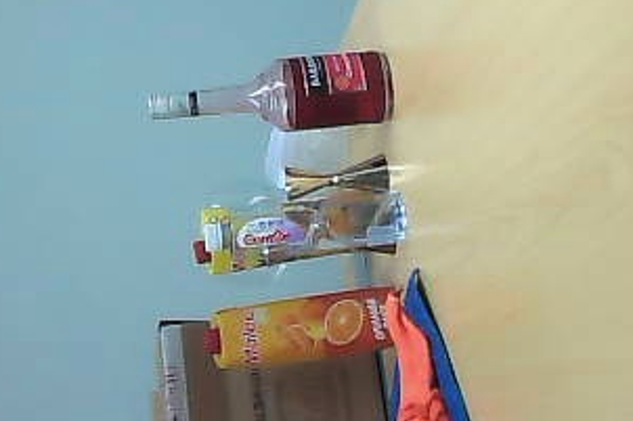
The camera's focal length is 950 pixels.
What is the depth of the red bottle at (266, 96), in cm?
113.0
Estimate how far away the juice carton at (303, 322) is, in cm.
118.4
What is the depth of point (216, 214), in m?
1.164
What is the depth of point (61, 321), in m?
2.196
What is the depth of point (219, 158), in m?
2.377
